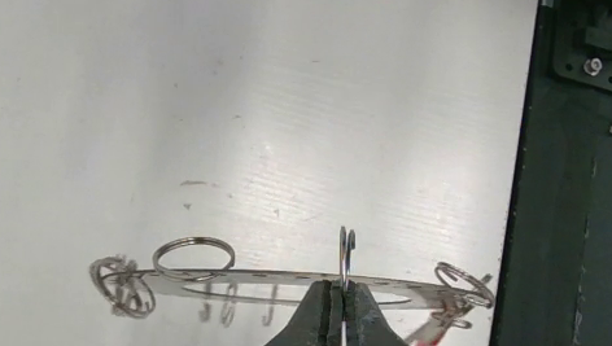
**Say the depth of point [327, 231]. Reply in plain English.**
Its depth is about 15.8 inches.

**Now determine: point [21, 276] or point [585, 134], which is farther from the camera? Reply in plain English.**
Farther: point [585, 134]

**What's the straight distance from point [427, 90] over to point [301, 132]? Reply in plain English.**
That's roughly 4.1 inches.

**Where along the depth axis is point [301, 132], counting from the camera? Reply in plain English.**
That's 16.3 inches.

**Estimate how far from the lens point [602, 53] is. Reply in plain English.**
That's 17.9 inches.

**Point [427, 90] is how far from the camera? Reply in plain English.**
About 17.2 inches from the camera.

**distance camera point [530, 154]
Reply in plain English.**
Its depth is about 17.2 inches.

